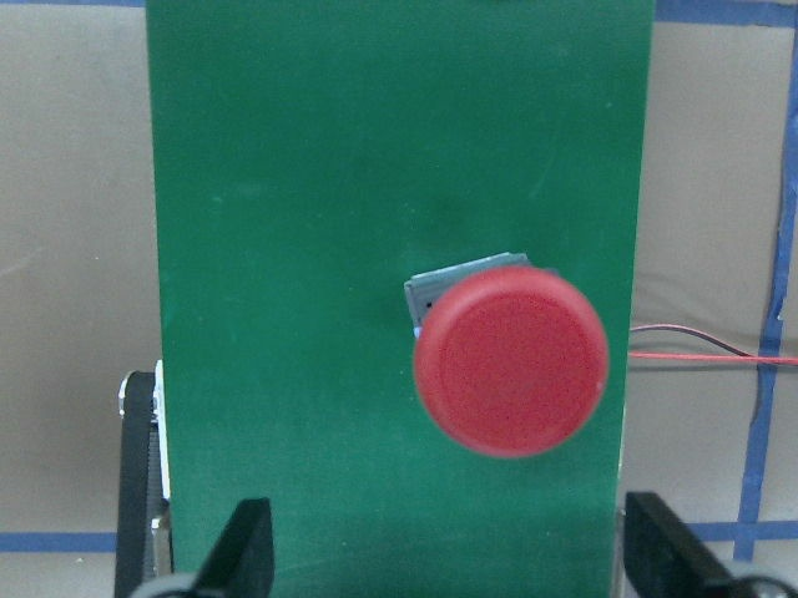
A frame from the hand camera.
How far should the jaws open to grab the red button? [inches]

1.8

